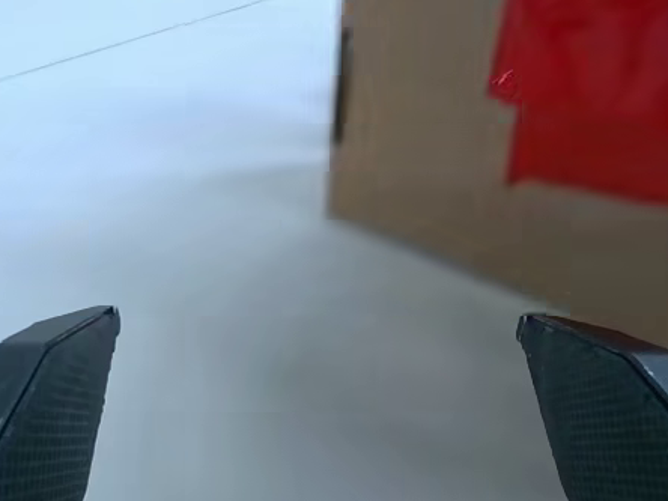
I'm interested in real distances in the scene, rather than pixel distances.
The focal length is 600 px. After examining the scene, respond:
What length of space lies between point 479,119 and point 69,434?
13.3 cm

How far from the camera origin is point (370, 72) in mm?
180

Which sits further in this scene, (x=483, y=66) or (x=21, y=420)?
(x=483, y=66)

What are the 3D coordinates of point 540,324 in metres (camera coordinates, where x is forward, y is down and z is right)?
(0.101, 0.012, 0.034)

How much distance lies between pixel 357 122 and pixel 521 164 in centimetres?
5.2

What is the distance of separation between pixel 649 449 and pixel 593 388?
0.041 feet

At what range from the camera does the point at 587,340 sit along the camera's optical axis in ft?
0.274

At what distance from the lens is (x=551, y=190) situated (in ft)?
0.541

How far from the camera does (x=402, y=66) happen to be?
0.174 meters

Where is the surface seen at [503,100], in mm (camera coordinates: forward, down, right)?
(161, -39, 44)

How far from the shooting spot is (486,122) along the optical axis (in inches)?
6.57

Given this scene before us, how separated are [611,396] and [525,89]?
10.0 centimetres

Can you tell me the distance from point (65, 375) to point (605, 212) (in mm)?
138

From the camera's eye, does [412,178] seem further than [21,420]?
Yes

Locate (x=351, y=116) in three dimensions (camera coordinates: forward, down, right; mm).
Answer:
(190, -42, 5)

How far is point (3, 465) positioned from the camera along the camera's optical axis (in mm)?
57

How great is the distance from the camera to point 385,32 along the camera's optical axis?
0.565 ft

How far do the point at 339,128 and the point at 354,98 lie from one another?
12mm

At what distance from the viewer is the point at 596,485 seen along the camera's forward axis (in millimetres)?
79

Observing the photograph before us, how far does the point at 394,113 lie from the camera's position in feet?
0.596
